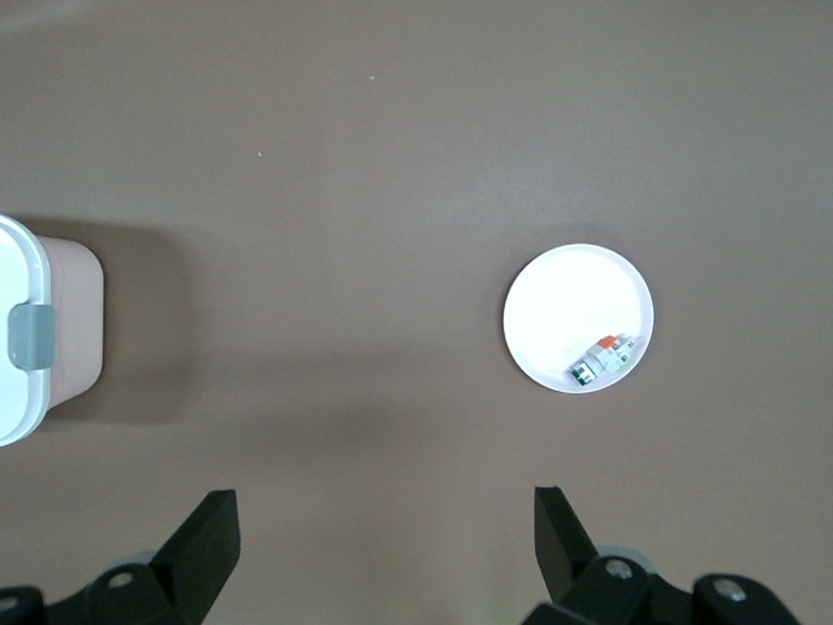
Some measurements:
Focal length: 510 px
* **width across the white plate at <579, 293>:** 18 cm
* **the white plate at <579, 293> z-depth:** 63 cm
